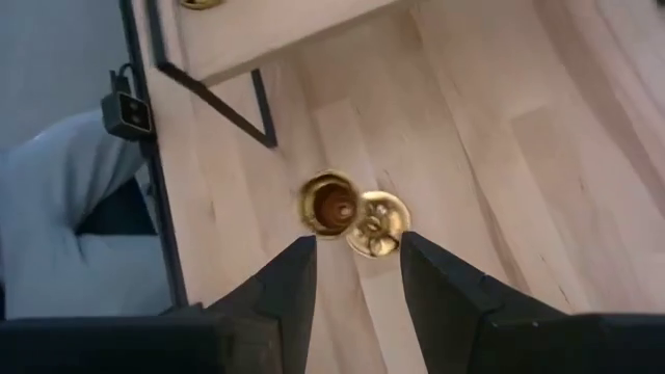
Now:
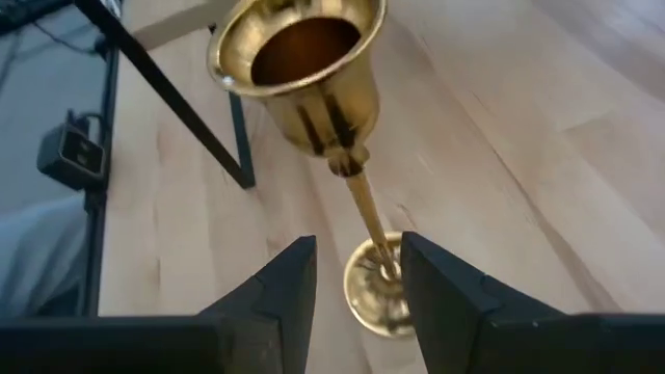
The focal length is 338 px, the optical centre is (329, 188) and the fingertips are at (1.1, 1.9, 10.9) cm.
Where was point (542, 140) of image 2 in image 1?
[493, 126]
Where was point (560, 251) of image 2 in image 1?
[487, 219]
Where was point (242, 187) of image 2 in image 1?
[266, 146]
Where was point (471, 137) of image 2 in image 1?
[441, 115]
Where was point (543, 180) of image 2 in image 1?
[487, 160]
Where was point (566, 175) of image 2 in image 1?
[503, 157]
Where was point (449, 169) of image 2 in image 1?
[422, 144]
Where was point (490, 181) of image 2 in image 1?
[450, 156]
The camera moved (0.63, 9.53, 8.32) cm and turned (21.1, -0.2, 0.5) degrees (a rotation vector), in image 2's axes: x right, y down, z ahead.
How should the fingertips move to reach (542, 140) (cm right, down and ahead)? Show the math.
Same point in image 1: (493, 126)
Lens distortion: small
Corrected for the turn = (493, 126) rotated by (-21.1, 0.2, -0.5) degrees = (495, 250)
Disparity in y = 250 - 140 = 110 px
Pixels from centre = 250 - 188 = 62 px
Depth = (focal length × move down - pixels from centre × move ahead) / disparity = (338 × 9.53 - 62 × 8.32) / 110 = (3221.14 - 515.84) / 110 = 2705.3 / 110 = 24.6 cm
Right of the camera ≈ 15.7 cm
Down from the camera ≈ -3.5 cm
From the fingertips = (right, down, depth) - fingertips = (15.7, -3.5, 24.6) - (1.1, 1.9, 10.9) = (14.6, -5.4, 13.7) cm
Between the fingers? no
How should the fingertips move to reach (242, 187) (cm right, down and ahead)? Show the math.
Same point in image 1: (266, 146)
Lens distortion: small
Corrected for the turn = (266, 146) rotated by (-21.1, 0.2, -0.5) degrees = (266, 273)
Disparity in y = 273 - 187 = 86 px
Pixels from centre = 273 - 188 = 85 px
Depth = (focal length × move down - pixels from centre × move ahead) / disparity = (338 × 9.53 - 85 × 8.32) / 86 = (3221.14 - 707.2) / 86 = 2513.94 / 86 = 29.2 cm
Right of the camera = (x - centre x) × depth / focal length = (242 - 329) × 29.2 / 338 = -7.5 cm
Down from the camera = (y - centre y) × depth / focal length = (187 - 188) × 29.2 / 338 = -0.1 cm
From the fingertips = (right, down, depth) - fingertips = (-7.5, -0.1, 29.2) - (1.1, 1.9, 10.9) = (-8.6, -2.0, 18.3) cm
Between the fingers? no
